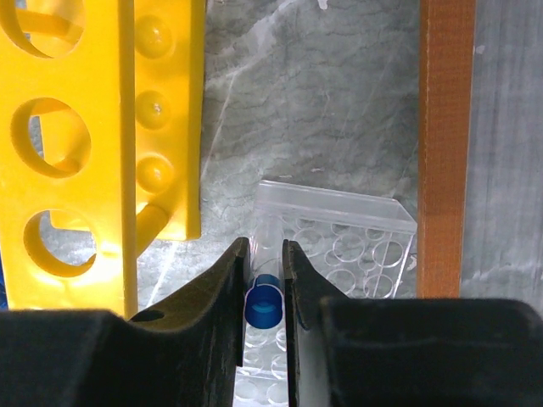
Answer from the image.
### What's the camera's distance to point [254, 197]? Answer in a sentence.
Seen from the camera, point [254, 197] lies at a depth of 20.0 cm.

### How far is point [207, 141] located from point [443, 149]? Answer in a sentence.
Point [443, 149] lies at a distance from point [207, 141] of about 11.4 cm.

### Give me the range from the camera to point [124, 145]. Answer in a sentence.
The picture puts point [124, 145] at a depth of 10.2 cm.

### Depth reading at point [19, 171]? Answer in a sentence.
Measured from the camera, point [19, 171] is 10.4 cm away.

